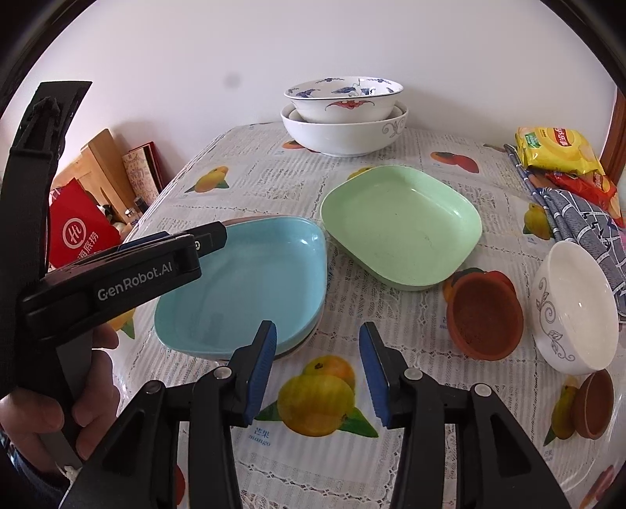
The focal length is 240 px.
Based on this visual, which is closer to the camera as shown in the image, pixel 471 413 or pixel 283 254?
pixel 471 413

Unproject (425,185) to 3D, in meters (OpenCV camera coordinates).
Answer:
(0.124, -0.094, 0.247)

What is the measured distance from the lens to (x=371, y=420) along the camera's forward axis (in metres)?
0.142

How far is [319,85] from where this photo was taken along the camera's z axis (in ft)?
1.129

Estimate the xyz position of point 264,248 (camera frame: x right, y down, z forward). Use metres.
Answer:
(-0.052, -0.018, 0.230)

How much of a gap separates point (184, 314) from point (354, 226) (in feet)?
0.612

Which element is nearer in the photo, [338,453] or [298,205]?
[338,453]

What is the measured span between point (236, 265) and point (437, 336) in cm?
19.2

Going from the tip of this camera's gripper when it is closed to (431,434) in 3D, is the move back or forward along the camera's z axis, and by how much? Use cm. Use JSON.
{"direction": "back", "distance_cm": 8.1}

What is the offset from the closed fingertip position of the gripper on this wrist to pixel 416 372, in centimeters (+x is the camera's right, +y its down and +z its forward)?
(3.5, 0.1, -5.3)

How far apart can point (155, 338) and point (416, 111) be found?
0.550 metres

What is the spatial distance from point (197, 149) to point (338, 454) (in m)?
0.717

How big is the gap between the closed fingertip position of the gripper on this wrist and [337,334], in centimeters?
5.9

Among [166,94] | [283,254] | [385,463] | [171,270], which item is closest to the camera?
[171,270]

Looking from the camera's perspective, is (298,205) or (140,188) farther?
(140,188)

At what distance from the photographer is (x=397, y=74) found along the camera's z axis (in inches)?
12.83

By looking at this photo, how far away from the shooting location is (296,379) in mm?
167

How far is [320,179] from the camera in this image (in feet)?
0.984

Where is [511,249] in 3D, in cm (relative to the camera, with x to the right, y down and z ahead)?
(21.8, -2.0, 20.6)

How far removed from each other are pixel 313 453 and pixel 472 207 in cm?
26.1

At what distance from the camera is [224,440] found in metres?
0.048

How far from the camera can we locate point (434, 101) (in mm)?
345

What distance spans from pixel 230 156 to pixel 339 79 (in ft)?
0.815

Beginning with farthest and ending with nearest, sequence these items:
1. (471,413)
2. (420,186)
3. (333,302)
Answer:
(420,186)
(333,302)
(471,413)

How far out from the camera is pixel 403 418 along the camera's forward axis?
2.52 inches

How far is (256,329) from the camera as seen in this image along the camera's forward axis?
18.5cm

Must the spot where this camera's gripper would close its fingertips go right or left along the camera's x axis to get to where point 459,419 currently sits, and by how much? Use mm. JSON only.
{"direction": "right", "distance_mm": 50}
